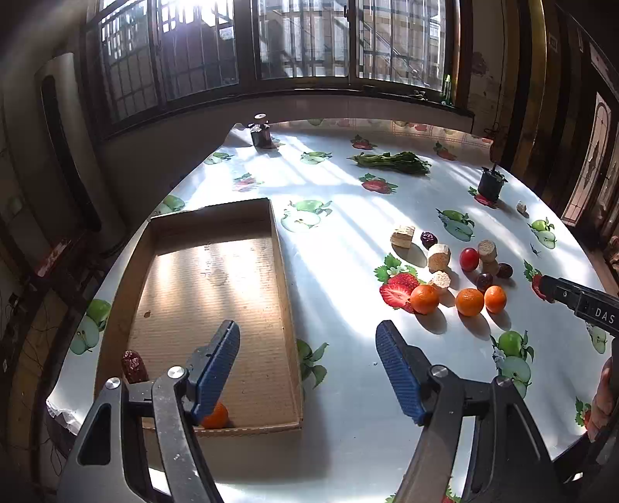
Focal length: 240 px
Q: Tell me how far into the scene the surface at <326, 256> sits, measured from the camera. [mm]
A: 305 millimeters.
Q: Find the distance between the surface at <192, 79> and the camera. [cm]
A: 114.3 centimeters.
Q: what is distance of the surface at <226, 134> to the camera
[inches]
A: 49.0 inches.
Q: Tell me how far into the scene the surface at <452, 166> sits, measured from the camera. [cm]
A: 54.3 centimeters.
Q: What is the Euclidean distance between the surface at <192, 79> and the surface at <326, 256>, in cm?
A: 171.4 centimeters.
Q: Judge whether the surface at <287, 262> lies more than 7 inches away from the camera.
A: Yes.
